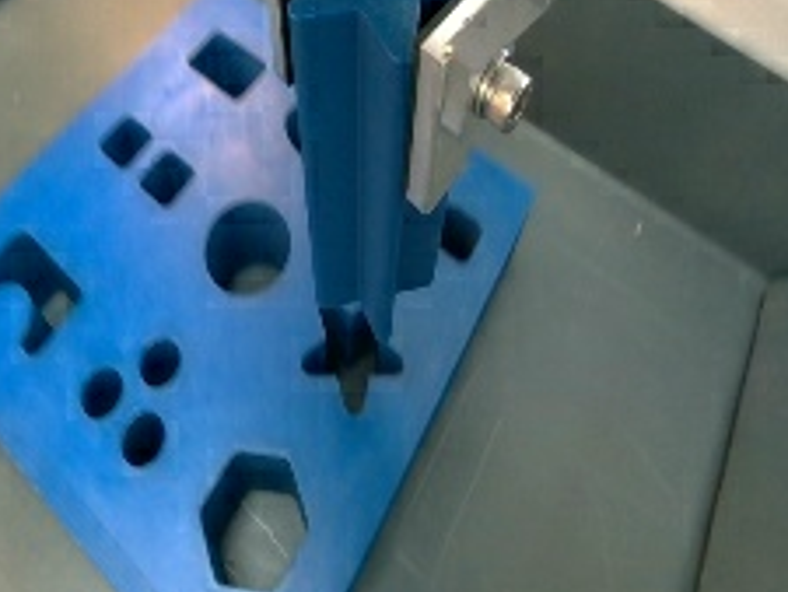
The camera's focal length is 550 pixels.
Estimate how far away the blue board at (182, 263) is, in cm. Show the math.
Physical span ≈ 22.3 cm
Edge pixels: (57, 142), (402, 475)
Span in the image = sqrt((402 - 57)^2 + (475 - 142)^2) = 479 px
Depth = focal length * physical span / span in the image = 550 * 22.3 / 479 = 25.6 cm
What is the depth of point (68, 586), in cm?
25.1
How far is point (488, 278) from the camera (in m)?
0.267
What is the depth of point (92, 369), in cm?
24.4
